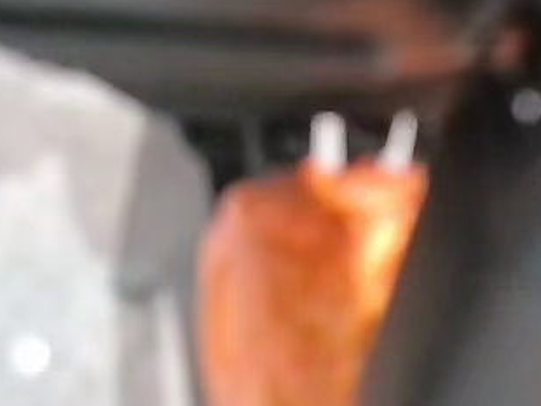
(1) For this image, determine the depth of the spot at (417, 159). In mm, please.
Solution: 129 mm
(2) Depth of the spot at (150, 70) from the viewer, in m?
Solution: 0.066 m
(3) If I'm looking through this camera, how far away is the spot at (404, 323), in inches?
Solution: 2.5 in
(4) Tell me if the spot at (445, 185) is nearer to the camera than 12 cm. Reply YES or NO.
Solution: YES
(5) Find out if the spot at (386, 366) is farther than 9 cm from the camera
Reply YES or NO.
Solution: NO
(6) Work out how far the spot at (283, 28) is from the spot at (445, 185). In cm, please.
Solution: 2.5 cm
